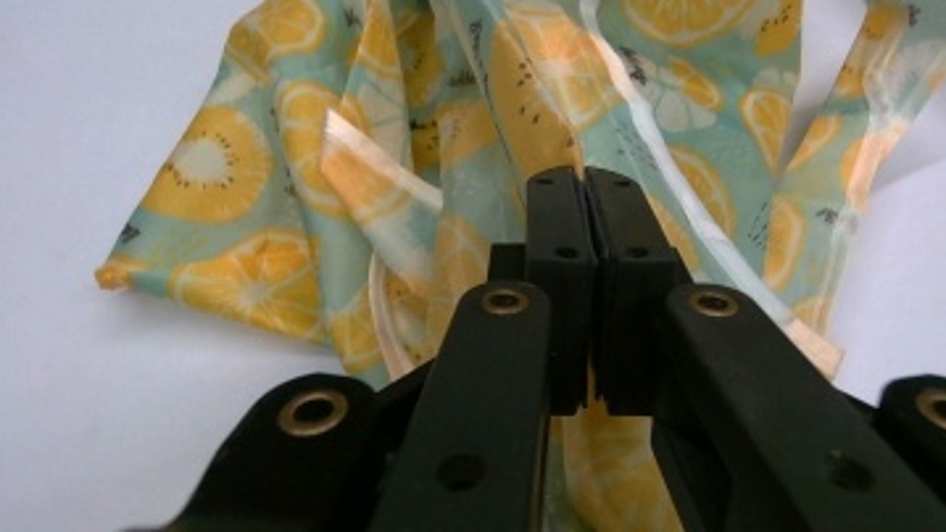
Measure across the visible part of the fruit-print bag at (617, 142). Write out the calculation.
Physical size ≈ 25.4 cm
Edge pixels: (180, 142), (894, 142)
Size in the image = 894 − 180 = 714 px
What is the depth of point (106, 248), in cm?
20.1
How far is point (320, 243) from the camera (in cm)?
15.9
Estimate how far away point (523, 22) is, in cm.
17.0
